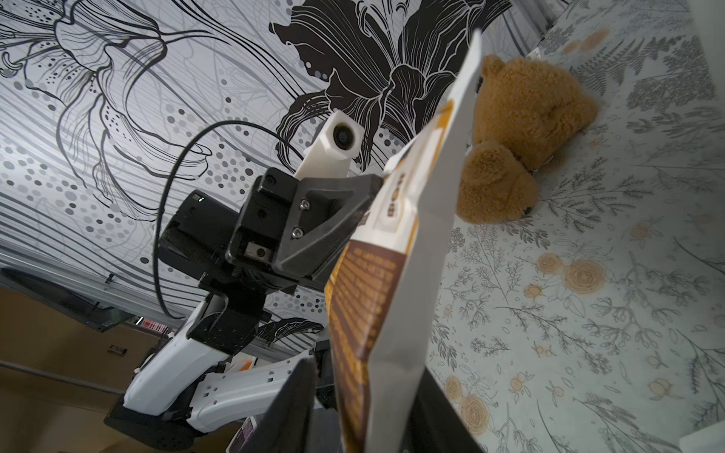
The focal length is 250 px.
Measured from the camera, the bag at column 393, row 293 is 0.064 m away.
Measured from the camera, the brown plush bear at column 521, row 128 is 0.364 m away.
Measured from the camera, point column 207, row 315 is 0.265 m away.
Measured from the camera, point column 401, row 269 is 0.064 m away.
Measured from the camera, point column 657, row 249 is 0.252 m away.
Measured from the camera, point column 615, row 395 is 0.229 m away.
